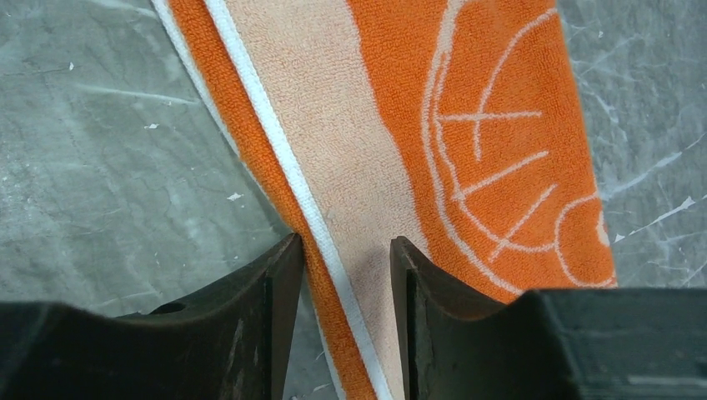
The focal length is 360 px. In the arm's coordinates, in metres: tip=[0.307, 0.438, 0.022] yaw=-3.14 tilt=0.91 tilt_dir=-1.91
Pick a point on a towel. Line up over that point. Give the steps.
Towel: pixel (393, 104)
Going straight down, the gripper lands at: (343, 242)
Gap right in the picture ≈ 0.023 m
Gap up in the picture ≈ 0.059 m
Picture right, in the arm's axes = (cos(yaw), sin(yaw)) = (cos(-3.14), sin(-3.14)) = (-1.000, -0.002)
Picture up, in the arm's axes = (-sin(yaw), cos(yaw)) = (0.002, -1.000)
Move = gap right · picture right + gap up · picture up = 0.023 · (-1.000, -0.002) + 0.059 · (0.002, -1.000) = (-0.023, -0.059) m
Target = tip + move = (0.307, 0.438) + (-0.023, -0.059) = (0.284, 0.379) m
Length of the move = √((-0.023)² + (-0.059)²) = 0.063 m
Lined up already (within 0.02 m)? 0.063 ≥ 0.02, so no
